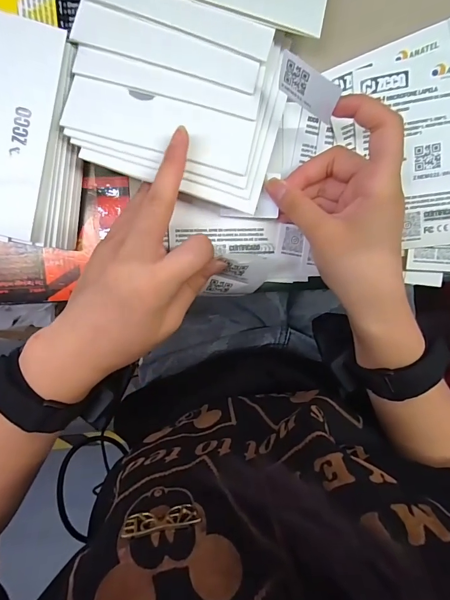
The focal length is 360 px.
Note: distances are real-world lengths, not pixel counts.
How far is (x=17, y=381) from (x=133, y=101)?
0.600 feet

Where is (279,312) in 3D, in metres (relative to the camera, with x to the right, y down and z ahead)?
(0.067, 0.015, 0.445)

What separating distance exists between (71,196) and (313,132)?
0.558 feet

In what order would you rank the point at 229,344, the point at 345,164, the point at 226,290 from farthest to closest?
the point at 229,344, the point at 226,290, the point at 345,164

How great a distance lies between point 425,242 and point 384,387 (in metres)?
0.10

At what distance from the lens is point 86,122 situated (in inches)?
8.46

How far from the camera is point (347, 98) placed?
0.20 m

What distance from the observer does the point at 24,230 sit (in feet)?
0.71

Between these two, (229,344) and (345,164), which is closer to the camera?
(345,164)

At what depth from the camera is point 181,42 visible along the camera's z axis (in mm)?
220

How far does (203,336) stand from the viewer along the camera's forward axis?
16.12 inches

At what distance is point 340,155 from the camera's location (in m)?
0.23

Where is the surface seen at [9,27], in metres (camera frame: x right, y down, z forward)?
(-0.119, -0.151, 0.200)

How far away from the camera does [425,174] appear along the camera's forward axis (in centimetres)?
24.2

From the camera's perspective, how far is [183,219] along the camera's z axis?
0.804 feet

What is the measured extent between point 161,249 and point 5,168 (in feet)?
0.34

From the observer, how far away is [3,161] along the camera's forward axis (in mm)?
209

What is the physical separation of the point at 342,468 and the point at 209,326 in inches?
9.77

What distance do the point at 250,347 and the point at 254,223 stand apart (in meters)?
0.18

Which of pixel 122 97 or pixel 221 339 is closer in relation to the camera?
pixel 122 97

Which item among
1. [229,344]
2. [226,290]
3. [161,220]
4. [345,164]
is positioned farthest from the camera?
[229,344]

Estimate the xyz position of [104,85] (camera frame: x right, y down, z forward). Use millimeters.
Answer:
(-72, -128, 217)

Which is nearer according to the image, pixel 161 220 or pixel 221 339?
pixel 161 220
